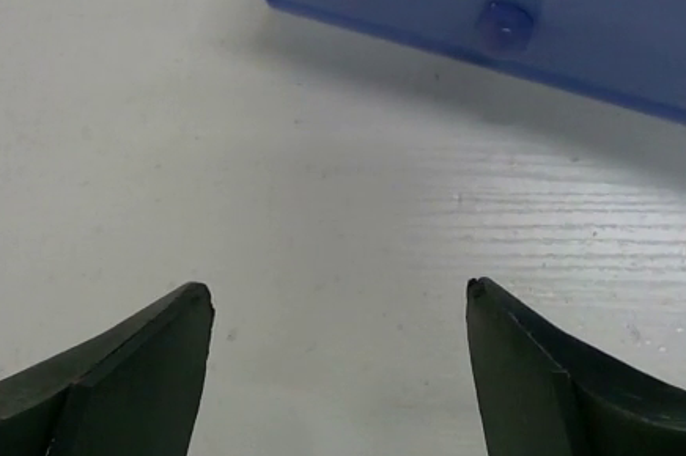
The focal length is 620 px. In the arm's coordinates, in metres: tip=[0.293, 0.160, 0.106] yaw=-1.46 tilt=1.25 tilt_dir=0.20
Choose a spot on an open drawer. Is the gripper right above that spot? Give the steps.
Open drawer: pixel (562, 13)
Where the gripper would land: (403, 346)
Error right in the picture ~ 0.064 m
Error up in the picture ~ 0.094 m
Picture right, in the arm's axes = (cos(yaw), sin(yaw)) = (cos(-1.46), sin(-1.46)) = (0.111, -0.994)
Picture up, in the arm's axes = (-sin(yaw), cos(yaw)) = (0.994, 0.111)
Move = error right * picture right + error up * picture up = 0.064 * (0.111, -0.994) + 0.094 * (0.994, 0.111) = (0.101, -0.053) m
Target = tip + move = (0.293, 0.160) + (0.101, -0.053) = (0.394, 0.107) m
Length of the move = sqrt(0.101**2 + (-0.053)**2) = 0.114 m
Lined up (within 0.02 m)? 0.114 >= 0.02, so no
